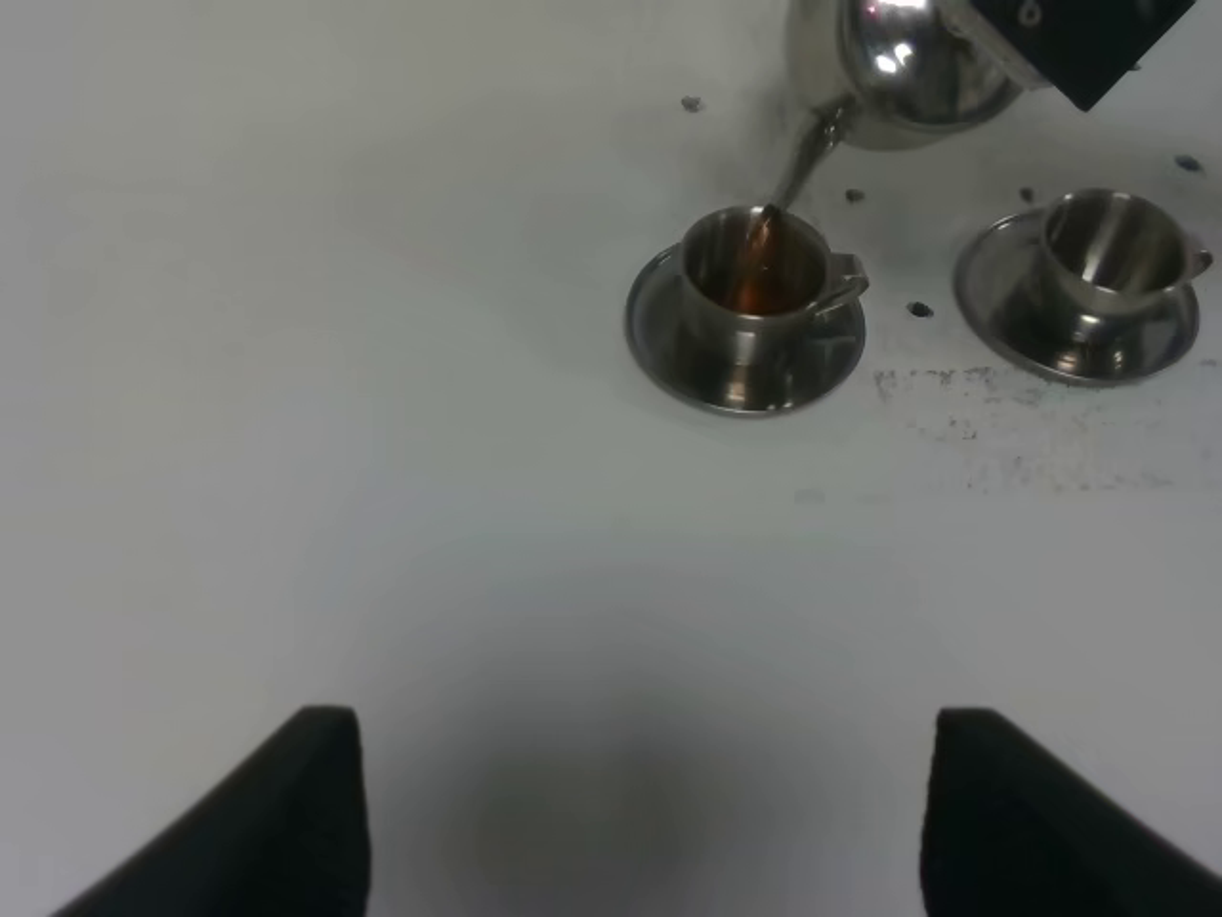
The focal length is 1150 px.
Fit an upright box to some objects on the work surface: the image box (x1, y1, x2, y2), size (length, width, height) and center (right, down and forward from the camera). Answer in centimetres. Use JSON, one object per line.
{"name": "metal saucer", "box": [955, 210, 1199, 388], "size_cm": [9.0, 6.3, 1.5], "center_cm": [17.6, -5.7, 45.0]}

